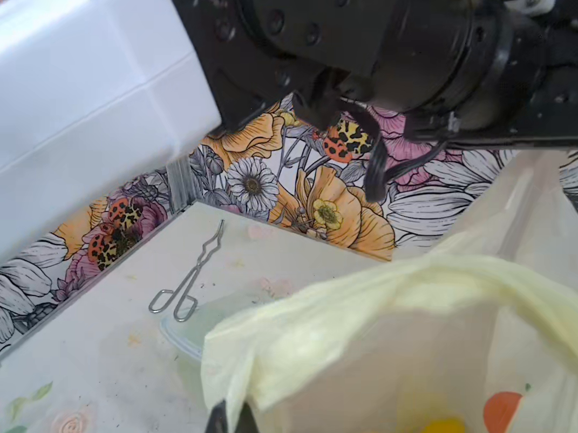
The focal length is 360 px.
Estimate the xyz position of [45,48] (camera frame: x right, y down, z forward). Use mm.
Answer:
(-59, -38, 80)

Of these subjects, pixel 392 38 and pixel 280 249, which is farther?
pixel 280 249

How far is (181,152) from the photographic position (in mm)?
107

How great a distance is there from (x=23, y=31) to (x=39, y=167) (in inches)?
1.26

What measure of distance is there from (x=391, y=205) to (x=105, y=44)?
23.27 inches

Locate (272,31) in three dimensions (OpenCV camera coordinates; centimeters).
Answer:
(-0.6, -4.9, 10.4)

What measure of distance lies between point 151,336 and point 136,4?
0.529 meters

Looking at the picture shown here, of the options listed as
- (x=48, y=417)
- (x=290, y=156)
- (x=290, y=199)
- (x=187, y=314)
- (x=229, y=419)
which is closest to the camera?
(x=229, y=419)

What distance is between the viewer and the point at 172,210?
86.1cm

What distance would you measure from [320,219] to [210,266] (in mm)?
230

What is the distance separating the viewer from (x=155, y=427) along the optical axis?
429 mm

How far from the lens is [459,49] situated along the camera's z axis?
0.162 metres

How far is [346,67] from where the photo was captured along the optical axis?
4.86 inches

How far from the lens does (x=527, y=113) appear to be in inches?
7.79

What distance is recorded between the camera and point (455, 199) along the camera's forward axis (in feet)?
1.912

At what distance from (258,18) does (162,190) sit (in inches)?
30.51

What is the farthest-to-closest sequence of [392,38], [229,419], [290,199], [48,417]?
[290,199] → [48,417] → [392,38] → [229,419]

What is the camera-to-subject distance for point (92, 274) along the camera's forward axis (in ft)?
2.261

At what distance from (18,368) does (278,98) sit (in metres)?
0.596

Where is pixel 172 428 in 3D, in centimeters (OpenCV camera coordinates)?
(-14.4, 24.5, 42.9)

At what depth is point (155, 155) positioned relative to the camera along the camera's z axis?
0.339ft
